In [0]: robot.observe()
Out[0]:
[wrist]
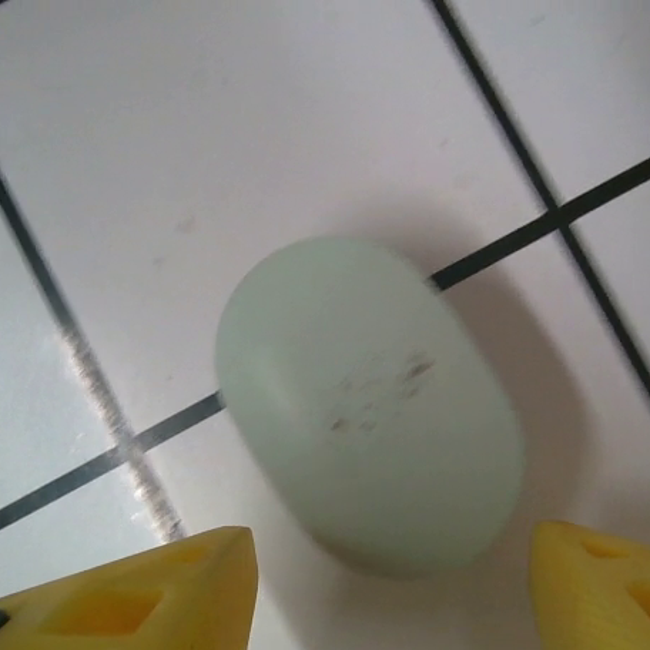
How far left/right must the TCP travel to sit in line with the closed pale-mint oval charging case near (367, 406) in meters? 0.004 to the left
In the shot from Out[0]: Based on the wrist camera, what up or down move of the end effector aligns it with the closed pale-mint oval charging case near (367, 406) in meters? 0.024 up
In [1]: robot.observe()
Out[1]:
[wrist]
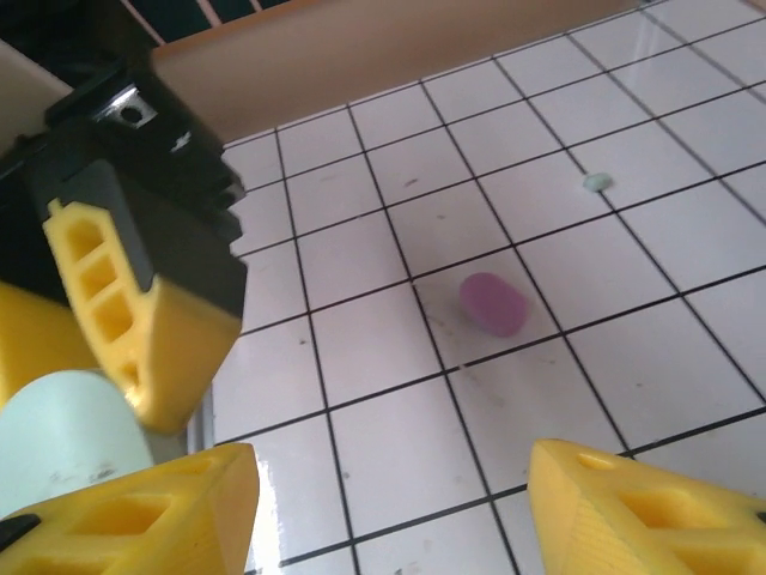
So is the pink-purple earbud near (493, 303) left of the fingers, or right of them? right
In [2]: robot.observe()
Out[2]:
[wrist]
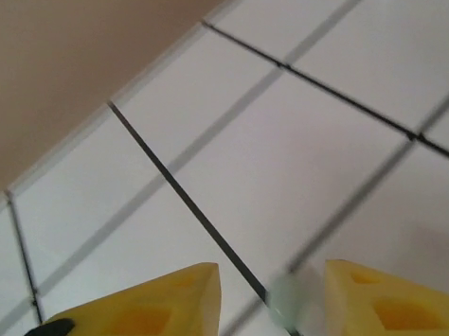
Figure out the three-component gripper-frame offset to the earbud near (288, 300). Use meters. 0.008 to the right, 0.056 down and 0.042 forward
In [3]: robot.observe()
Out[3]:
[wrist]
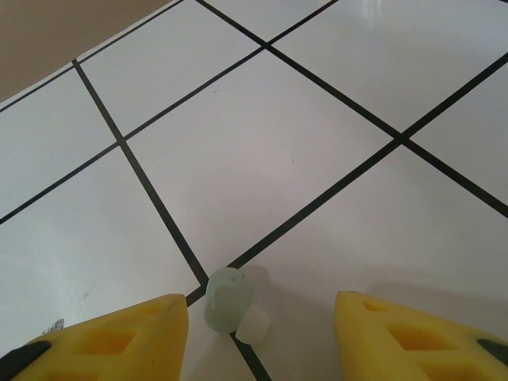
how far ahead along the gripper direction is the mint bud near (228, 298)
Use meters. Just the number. 0.015
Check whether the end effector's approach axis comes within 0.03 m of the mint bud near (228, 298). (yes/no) yes
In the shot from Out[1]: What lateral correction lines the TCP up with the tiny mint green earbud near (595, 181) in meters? 0.202 to the right
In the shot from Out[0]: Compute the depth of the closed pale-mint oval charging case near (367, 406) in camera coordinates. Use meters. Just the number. 0.089
